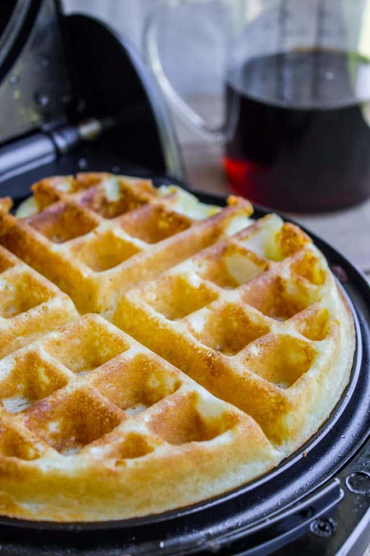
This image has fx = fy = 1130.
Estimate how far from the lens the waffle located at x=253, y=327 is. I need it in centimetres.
I'd say 42.0 centimetres.
